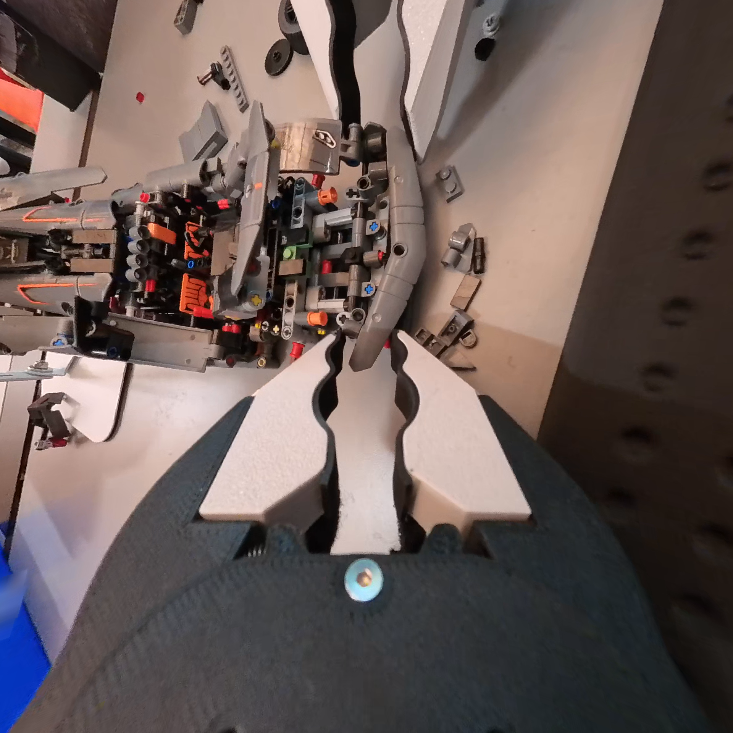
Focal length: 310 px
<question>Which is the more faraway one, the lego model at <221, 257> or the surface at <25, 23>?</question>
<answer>The surface at <25, 23></answer>
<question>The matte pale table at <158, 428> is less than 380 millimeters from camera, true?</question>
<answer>Yes</answer>
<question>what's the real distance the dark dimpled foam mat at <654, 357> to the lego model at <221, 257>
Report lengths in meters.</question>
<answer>~0.191 meters</answer>
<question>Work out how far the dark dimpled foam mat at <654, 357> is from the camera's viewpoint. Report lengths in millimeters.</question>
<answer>~101 millimeters</answer>
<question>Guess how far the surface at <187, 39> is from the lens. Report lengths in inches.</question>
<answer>~10.7 inches</answer>
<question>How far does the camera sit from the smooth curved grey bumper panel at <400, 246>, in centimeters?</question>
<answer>~13.9 centimeters</answer>
